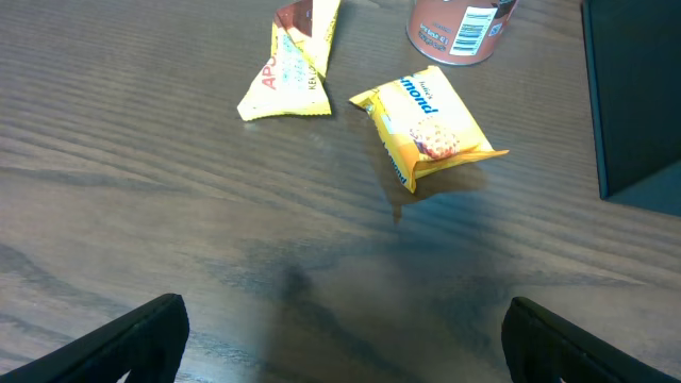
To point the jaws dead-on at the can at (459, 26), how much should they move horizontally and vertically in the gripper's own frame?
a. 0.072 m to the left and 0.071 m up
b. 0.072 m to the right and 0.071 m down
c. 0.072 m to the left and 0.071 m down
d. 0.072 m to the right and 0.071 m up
d.
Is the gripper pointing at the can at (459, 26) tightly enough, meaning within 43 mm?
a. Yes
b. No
b.
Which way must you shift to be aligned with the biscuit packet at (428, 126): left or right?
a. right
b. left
a.
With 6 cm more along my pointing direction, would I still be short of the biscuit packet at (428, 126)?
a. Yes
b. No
a.
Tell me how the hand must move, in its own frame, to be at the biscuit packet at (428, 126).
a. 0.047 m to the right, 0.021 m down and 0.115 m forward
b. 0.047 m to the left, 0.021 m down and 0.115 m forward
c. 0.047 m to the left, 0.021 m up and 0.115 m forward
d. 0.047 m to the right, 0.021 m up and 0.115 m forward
d.
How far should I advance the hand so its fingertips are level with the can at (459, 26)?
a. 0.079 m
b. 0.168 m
b.
